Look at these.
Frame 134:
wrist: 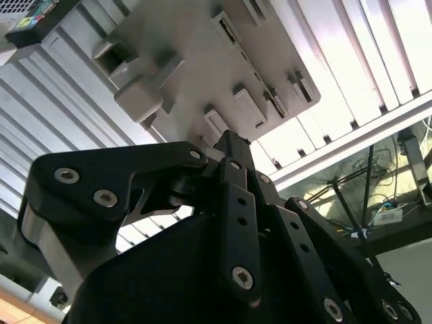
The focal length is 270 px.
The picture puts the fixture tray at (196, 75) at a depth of three hundred thirty-two millimetres.
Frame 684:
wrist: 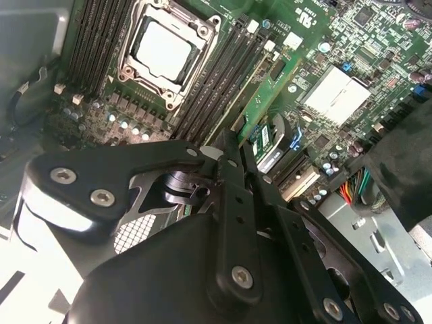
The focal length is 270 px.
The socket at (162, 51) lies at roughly two hundred forty-six millimetres from the camera.
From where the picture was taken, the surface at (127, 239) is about two hundred seventy-six millimetres away.
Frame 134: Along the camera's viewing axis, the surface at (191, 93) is three hundred forty-five millimetres out.
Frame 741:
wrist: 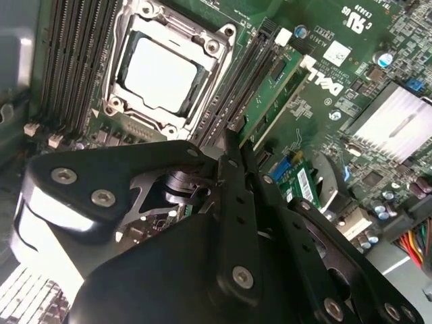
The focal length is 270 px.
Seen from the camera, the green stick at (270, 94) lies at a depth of one hundred fifty-four millimetres.
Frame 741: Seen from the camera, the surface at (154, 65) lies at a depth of one hundred eighty millimetres.
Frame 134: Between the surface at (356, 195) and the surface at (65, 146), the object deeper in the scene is the surface at (356, 195).
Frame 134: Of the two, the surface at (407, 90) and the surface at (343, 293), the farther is the surface at (407, 90).
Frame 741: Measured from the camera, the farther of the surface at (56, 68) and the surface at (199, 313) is the surface at (56, 68).
